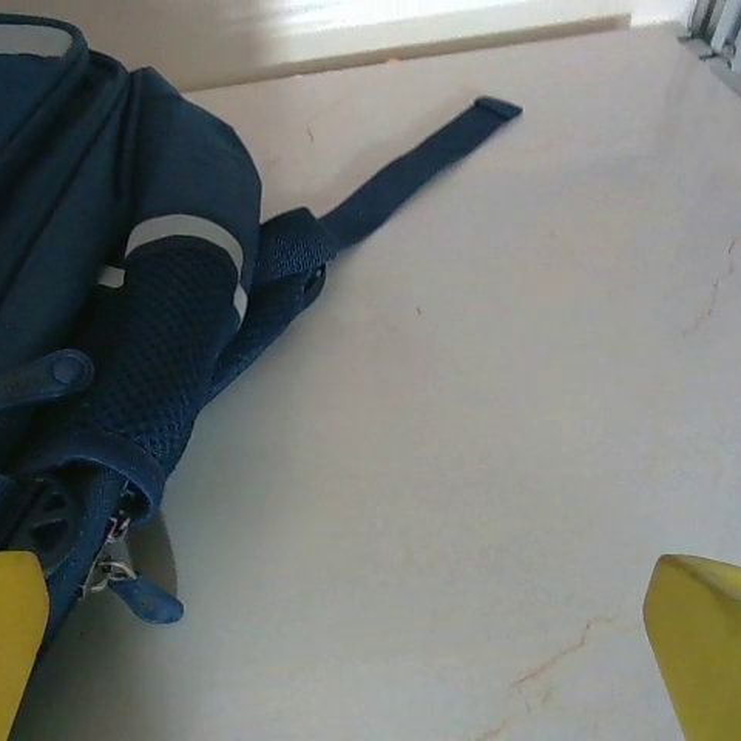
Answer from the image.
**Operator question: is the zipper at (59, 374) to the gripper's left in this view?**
Yes

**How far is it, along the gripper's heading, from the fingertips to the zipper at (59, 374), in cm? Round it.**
That'd be 8 cm.

